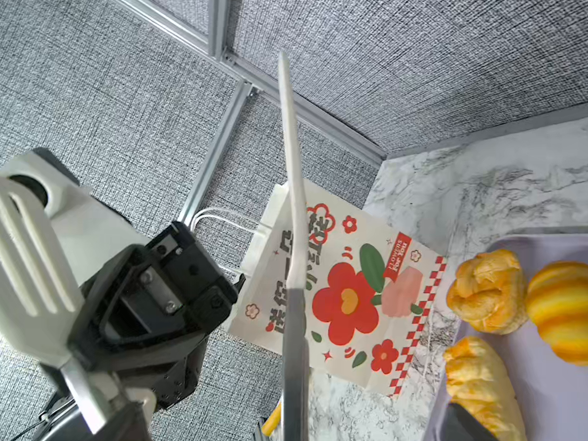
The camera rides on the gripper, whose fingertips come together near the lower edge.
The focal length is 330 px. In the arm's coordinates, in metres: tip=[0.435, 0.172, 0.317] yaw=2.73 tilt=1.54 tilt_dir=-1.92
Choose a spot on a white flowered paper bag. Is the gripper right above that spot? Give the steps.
White flowered paper bag: pixel (347, 298)
Going straight down, the gripper lands: right of the image
Offset right in the image ~ -0.146 m
Offset up in the image ~ 0.299 m
Image right, in the arm's axes = (cos(yaw), sin(yaw)) = (cos(2.73), sin(2.73)) = (-0.916, 0.400)
Image up, in the arm's axes = (-sin(yaw), cos(yaw)) = (-0.400, -0.916)
Move = offset right * image right + offset up * image up = -0.146 * (-0.916, 0.400) + 0.299 * (-0.400, -0.916) = (0.014, -0.332) m
Target = tip + move = (0.435, 0.172) + (0.014, -0.332) = (0.449, -0.160) m
Length of the move = sqrt(0.014**2 + (-0.332)**2) = 0.332 m
Lined up (within 0.02 m)? 0.332 >= 0.02, so no
